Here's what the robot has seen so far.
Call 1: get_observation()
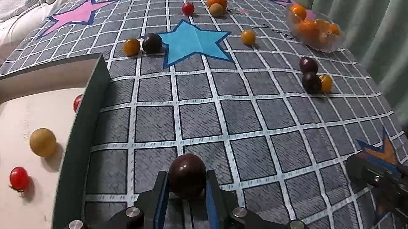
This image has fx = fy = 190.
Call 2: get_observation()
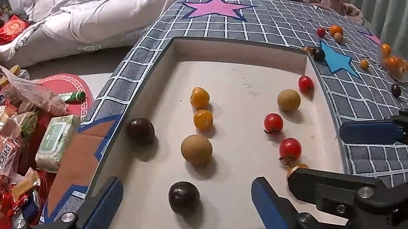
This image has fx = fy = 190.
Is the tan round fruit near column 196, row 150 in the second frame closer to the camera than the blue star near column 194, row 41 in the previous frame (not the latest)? yes
